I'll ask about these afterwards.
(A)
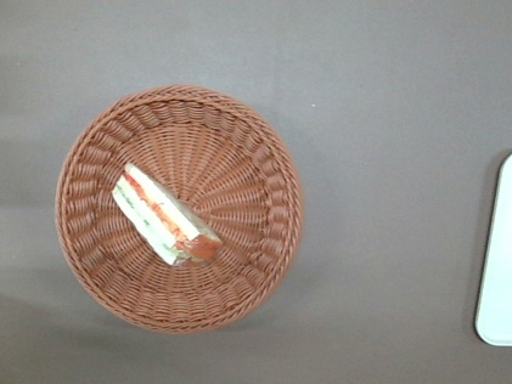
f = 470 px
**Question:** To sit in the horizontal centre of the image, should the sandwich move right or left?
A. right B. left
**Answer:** A.

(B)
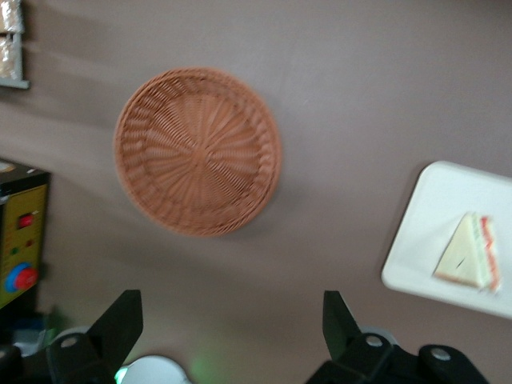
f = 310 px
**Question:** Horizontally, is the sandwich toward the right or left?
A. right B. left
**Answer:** A.

